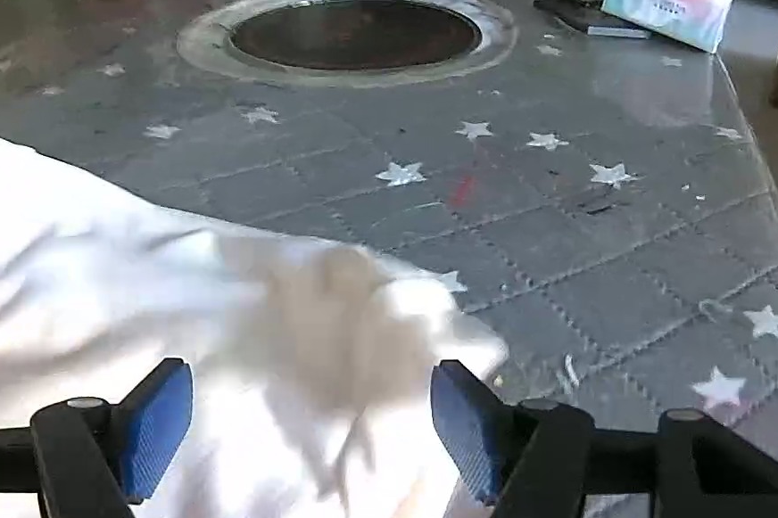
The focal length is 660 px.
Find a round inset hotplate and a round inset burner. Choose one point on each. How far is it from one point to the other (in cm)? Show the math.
Round inset hotplate: pixel (377, 31), depth ≈ 60.0 cm
Round inset burner: pixel (333, 31), depth ≈ 60.8 cm
Gap across the image ≈ 4.1 cm
Depth gap = 60.8 − 60.0 = 0.8 cm
Straight-line distance = √(gap across the image² + depth gap²) = √(4.1² + 0.8²) = 4.2 cm
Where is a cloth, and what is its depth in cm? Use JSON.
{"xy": [50, 289], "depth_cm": 24.8}
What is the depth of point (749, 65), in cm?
226.6
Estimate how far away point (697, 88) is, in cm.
46.4
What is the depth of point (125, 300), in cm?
24.1
